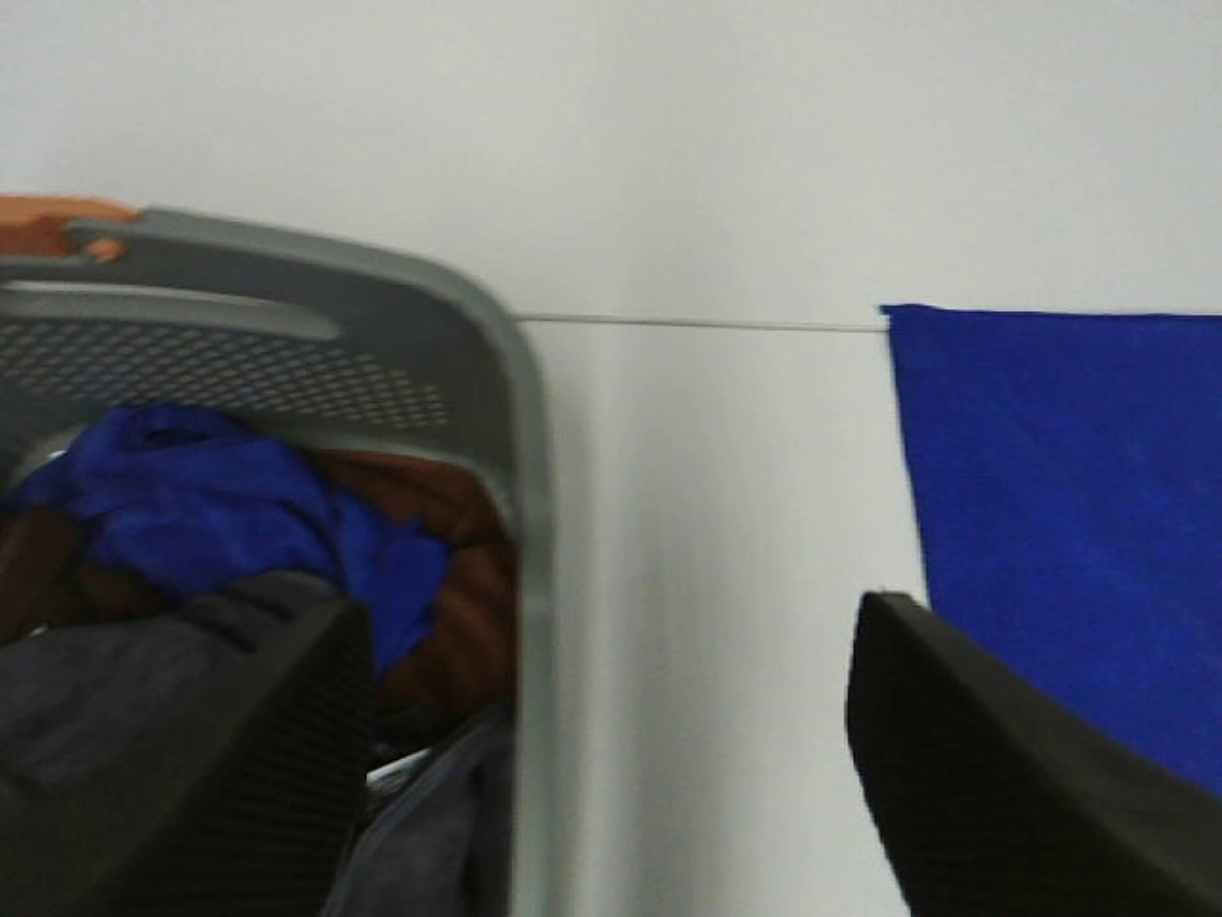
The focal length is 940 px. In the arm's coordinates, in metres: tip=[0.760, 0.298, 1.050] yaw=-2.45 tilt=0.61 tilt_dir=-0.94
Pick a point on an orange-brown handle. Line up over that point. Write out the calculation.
Orange-brown handle: at (31, 220)
Spot straight below the gripper: (561, 656)
Gap right in the image ≈ -0.156 m
Gap up in the image ≈ 0.119 m
Image right, in the arm's axes = (cos(yaw), sin(yaw)) = (cos(-2.45), sin(-2.45)) = (-0.770, -0.638)
Image up, in the arm's axes = (-sin(yaw), cos(yaw)) = (0.638, -0.770)
Move = gap right × image right + gap up × image up = -0.156 × (-0.770, -0.638) + 0.119 × (0.638, -0.770) = (0.196, 0.008) m
New position = tip + move = (0.760, 0.298) + (0.196, 0.008) = (0.956, 0.306) m
Distance to move = √(0.196² + 0.008²) = 0.196 m
Lined up before moving (within 0.02 m)? 0.196 ≥ 0.02, so no
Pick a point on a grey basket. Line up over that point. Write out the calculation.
Grey basket: at (329, 342)
Spot straight below the gripper: (561, 656)
Gap right in the image ≈ -0.090 m
Gap up in the image ≈ 0.111 m
Image right, in the arm's axes = (cos(yaw), sin(yaw)) = (cos(-2.45), sin(-2.45)) = (-0.770, -0.638)
Image up, in the arm's axes = (-sin(yaw), cos(yaw)) = (0.638, -0.770)
Move = gap right × image right + gap up × image up = -0.090 × (-0.770, -0.638) + 0.111 × (0.638, -0.770) = (0.140, -0.028) m
New position = tip + move = (0.760, 0.298) + (0.140, -0.028) = (0.900, 0.270) m
Distance to move = √(0.140² + (-0.028)²) = 0.143 m
Lined up before moving (within 0.02 m)? 0.143 ≥ 0.02, so no
